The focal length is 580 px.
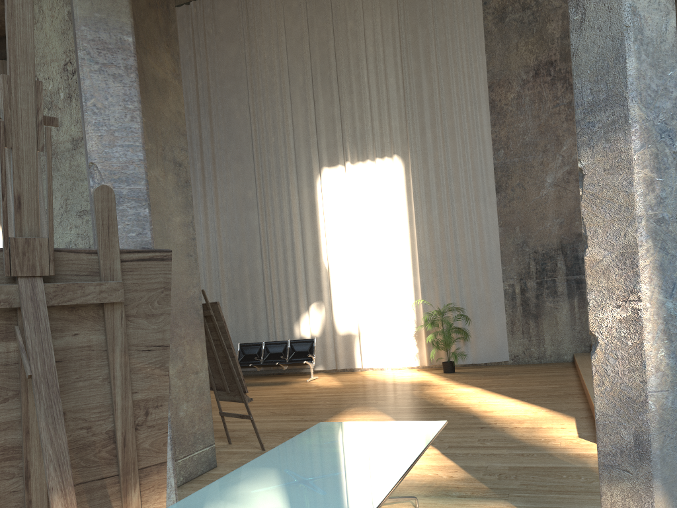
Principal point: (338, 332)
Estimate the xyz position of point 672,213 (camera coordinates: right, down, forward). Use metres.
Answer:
(1.46, -0.52, 2.54)

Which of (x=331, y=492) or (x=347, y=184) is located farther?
(x=347, y=184)

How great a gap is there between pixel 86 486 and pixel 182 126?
14.7ft

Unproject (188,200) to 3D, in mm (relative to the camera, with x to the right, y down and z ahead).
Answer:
(-1355, -1193, 5232)

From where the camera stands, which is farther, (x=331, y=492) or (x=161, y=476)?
(x=331, y=492)

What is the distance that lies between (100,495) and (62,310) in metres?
0.48

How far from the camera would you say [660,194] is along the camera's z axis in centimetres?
251

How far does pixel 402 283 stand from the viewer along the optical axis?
39.6 feet

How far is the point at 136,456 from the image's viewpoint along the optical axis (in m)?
1.48

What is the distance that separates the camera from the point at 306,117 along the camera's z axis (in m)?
12.5

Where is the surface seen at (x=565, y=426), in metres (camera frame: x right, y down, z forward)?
(2.30, 0.95, 5.87)

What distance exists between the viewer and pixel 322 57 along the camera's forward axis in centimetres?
1234

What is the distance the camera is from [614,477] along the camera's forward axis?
2702 millimetres

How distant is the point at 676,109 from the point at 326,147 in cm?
1046

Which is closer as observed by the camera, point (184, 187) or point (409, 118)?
point (184, 187)

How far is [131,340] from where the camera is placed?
1.41 meters

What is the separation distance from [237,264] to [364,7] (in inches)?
237

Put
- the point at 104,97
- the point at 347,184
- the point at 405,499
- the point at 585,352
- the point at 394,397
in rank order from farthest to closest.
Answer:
1. the point at 347,184
2. the point at 585,352
3. the point at 394,397
4. the point at 405,499
5. the point at 104,97

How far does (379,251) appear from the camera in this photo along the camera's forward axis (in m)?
12.2

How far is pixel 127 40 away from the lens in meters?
3.46

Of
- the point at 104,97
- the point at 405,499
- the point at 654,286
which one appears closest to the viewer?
the point at 654,286

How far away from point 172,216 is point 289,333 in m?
8.11

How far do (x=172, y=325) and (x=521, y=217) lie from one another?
8408 millimetres
